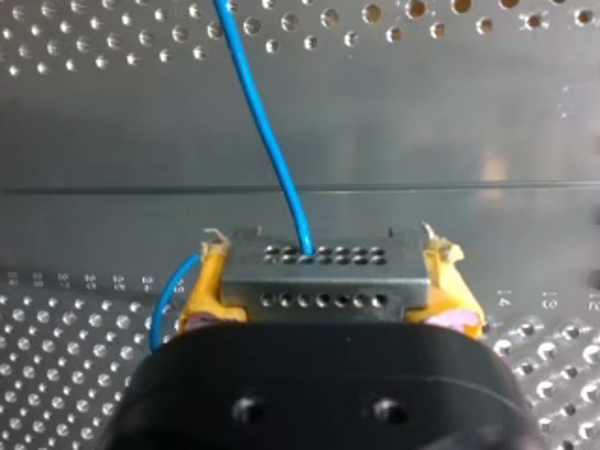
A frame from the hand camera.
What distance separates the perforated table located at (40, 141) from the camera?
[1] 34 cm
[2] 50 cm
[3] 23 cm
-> 1
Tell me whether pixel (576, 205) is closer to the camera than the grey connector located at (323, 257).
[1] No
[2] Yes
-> 1
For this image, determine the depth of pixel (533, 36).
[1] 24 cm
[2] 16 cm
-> 1
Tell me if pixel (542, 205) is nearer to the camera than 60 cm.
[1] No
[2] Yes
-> 2
